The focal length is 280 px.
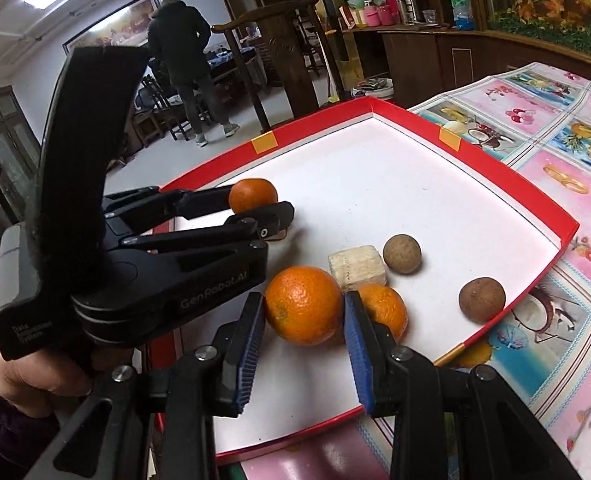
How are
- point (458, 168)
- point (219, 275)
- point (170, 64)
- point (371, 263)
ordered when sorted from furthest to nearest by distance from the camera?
point (170, 64)
point (458, 168)
point (371, 263)
point (219, 275)

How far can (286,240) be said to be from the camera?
20.2cm

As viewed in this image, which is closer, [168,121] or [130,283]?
[130,283]

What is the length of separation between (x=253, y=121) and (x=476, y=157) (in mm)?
2814

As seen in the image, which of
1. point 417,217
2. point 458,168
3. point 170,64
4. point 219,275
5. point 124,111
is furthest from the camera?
point 170,64

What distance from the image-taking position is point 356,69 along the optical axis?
1.781 m

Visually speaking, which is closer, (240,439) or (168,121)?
(240,439)

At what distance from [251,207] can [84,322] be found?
12.8cm

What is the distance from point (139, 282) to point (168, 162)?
9.875 feet

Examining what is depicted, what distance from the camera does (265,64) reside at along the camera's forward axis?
331.4cm

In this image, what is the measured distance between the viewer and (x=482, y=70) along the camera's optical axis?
965mm

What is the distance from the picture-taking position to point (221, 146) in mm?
2457

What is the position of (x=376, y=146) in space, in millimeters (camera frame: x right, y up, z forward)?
(78, 90, 256)

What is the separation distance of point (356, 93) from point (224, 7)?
3.861 m

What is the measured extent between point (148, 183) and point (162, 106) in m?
1.196

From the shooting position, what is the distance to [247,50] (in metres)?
2.977

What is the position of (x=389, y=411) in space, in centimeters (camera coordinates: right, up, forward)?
(2.5, -4.7, 6.4)

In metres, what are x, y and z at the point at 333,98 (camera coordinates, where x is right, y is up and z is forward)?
(0.272, 1.024, 1.874)

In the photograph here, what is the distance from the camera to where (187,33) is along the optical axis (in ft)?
6.091

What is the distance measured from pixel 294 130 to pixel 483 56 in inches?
52.14

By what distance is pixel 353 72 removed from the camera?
182.7 centimetres

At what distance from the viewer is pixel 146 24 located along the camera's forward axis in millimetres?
3220

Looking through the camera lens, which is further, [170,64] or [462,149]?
[170,64]
